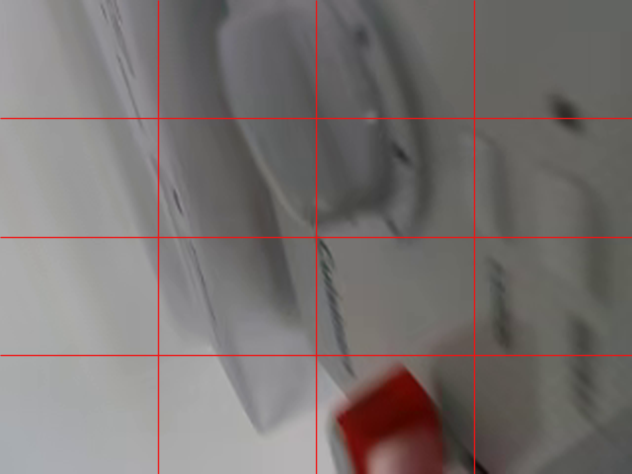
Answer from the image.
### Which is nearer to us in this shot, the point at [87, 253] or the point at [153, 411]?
The point at [87, 253].

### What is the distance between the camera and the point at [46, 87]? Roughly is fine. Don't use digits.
Two hundred eleven millimetres.

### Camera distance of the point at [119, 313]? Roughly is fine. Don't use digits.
Two hundred sixty-one millimetres.

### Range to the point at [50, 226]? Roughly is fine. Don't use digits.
Two hundred thirty-two millimetres.

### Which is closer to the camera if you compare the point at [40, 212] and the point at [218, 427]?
The point at [40, 212].

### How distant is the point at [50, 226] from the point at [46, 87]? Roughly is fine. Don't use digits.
Fifty-three millimetres.

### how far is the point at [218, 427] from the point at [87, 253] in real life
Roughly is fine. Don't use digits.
One hundred twenty-five millimetres.

